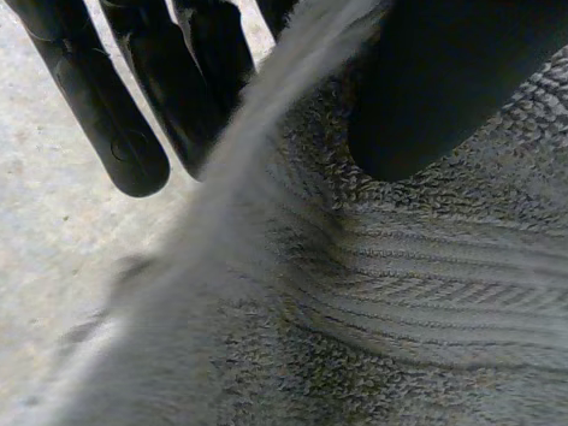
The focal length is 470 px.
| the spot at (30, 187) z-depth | 56.5 centimetres |
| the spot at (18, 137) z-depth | 56.5 centimetres |
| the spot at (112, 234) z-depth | 59.7 centimetres |
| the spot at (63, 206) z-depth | 57.8 centimetres |
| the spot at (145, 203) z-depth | 61.6 centimetres |
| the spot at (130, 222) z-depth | 60.7 centimetres |
